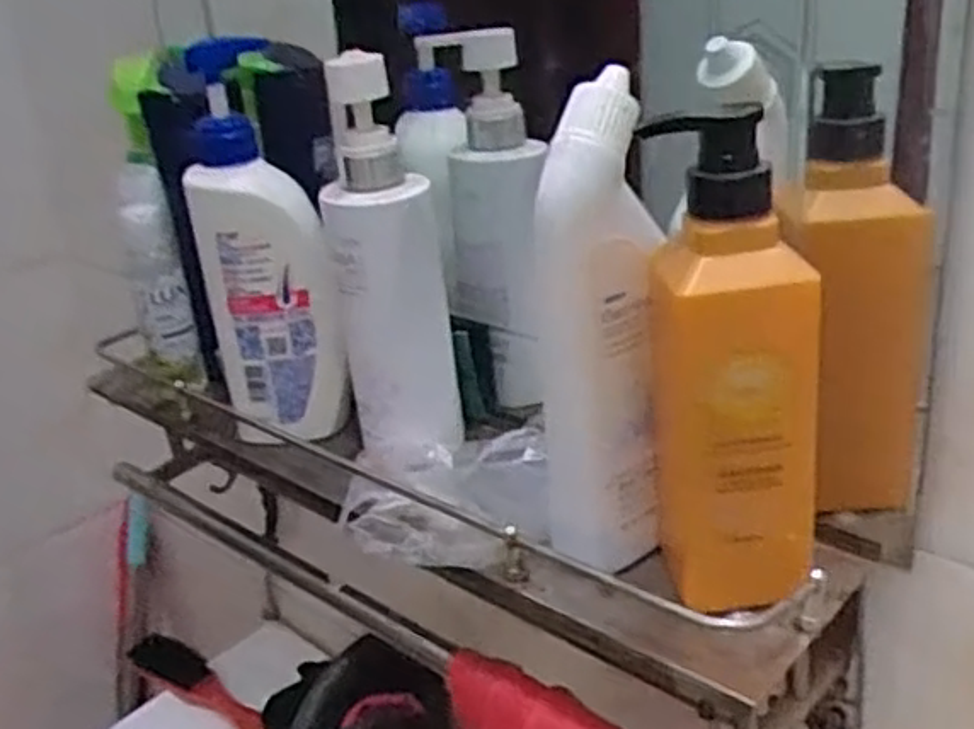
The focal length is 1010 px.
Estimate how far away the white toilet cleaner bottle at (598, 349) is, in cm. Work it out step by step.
Edge pixels: (591, 80), (610, 571)
True span: about 22.9 cm
Span in the image = sqrt((610 - 591)^2 + (571 - 80)^2) = 491 px
Distance = focal length * true span / span in the image = 1010 * 22.9 / 491 = 47.1 cm
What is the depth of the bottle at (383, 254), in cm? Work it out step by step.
Edge pixels: (352, 50), (419, 450)
True span: about 23.4 cm
Span in the image = sqrt((419 - 352)^2 + (450 - 50)^2) = 406 px
Distance = focal length * true span / span in the image = 1010 * 23.4 / 406 = 58.2 cm
